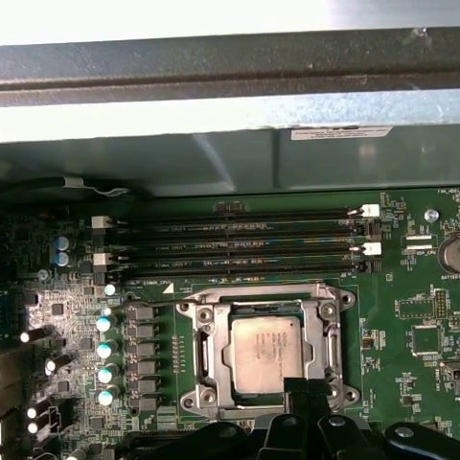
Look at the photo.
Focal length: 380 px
Operator: How far is the green motherboard from where the picture was taken, in m? Number only.
Robot: 0.22
Operator: How far is the thin silvery metal cpu cover from where the picture was taken, in m? Number only.
Robot: 0.22
Operator: How far is the small square cpu from where the picture was taken, in m? Number only.
Robot: 0.21
Operator: Any idea how wide the small square cpu is, in m? Number only.
Robot: 0.04
Operator: Please give distance of the small square cpu at (268, 354) from the green motherboard at (422, 326). (in m) Number only.
Robot: 0.09
